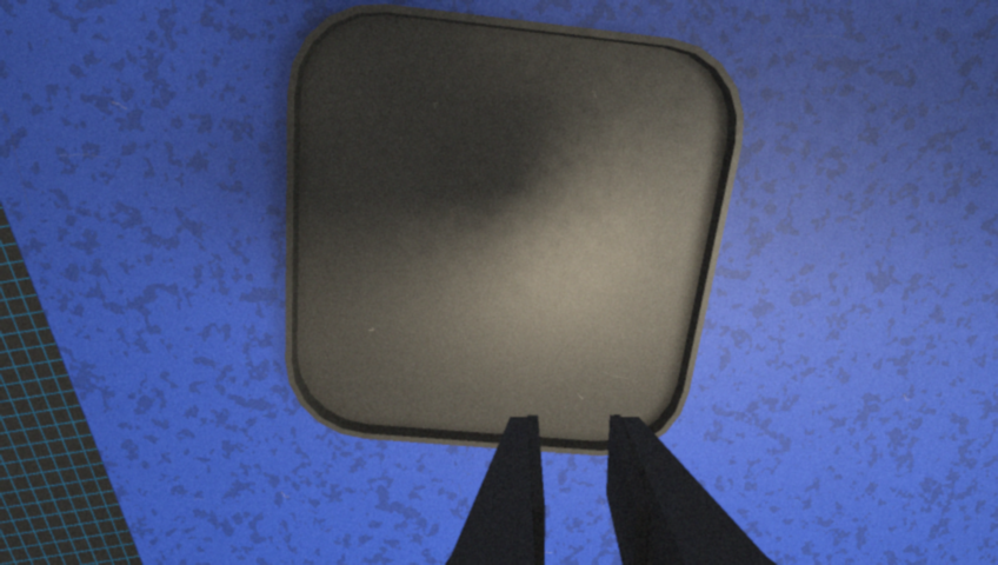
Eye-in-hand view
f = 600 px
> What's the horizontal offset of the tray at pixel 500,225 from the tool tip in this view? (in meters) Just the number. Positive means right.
-0.015
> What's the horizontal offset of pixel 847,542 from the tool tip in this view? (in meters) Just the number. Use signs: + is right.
0.144
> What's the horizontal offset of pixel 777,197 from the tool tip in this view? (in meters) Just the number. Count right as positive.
0.090
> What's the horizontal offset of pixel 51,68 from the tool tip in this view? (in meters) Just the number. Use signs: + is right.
-0.169
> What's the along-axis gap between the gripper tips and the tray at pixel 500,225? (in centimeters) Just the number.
12.6
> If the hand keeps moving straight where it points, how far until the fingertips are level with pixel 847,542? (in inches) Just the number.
5.3
